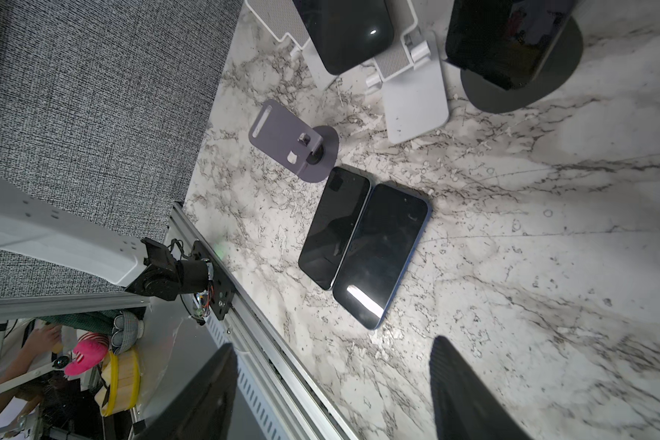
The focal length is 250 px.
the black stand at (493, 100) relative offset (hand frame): Right 16.7 cm, up 7.1 cm and forward 18.9 cm.
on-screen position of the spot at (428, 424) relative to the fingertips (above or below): Below.
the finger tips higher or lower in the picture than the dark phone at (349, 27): Lower.
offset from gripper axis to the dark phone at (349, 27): Right 3.2 cm and up 12.7 cm.
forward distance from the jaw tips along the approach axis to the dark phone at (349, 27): 20.9 cm.
